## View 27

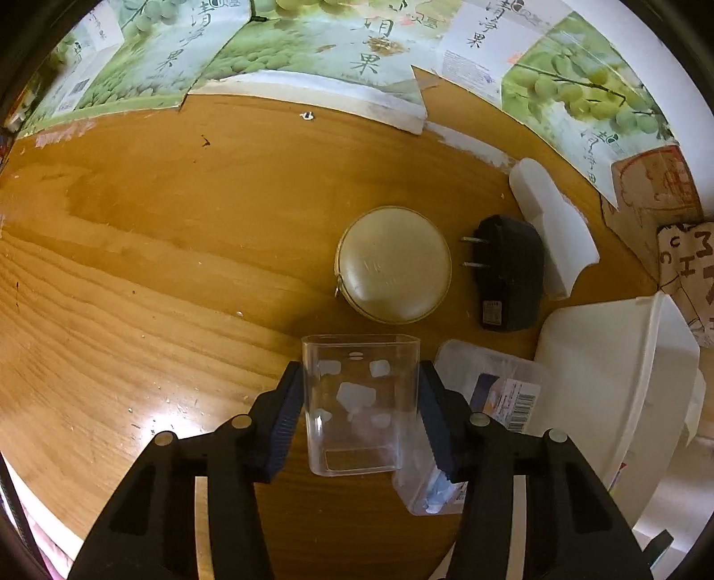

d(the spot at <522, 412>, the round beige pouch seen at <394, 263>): 96 millimetres
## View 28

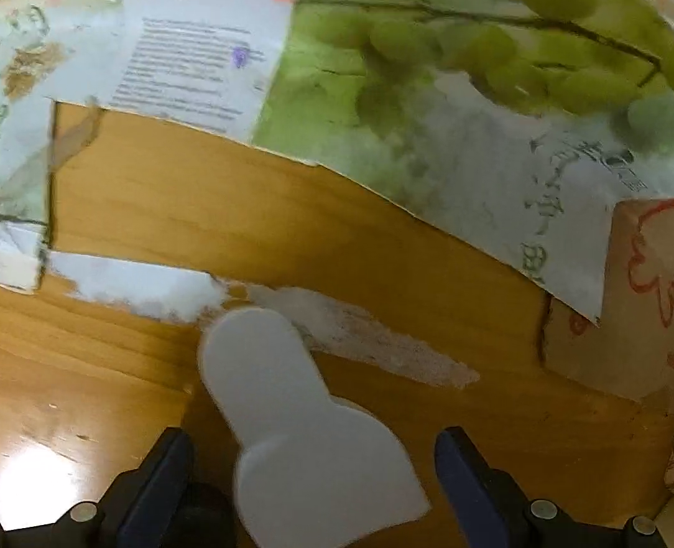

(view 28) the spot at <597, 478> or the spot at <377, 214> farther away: the spot at <597, 478>
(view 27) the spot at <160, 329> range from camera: 113 millimetres
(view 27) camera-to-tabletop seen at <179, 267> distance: 115 millimetres
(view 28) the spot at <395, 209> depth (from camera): 124 millimetres
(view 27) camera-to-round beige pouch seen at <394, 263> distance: 116 millimetres
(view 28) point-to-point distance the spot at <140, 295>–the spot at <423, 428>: 105 millimetres
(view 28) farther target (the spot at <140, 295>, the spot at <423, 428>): the spot at <423, 428>
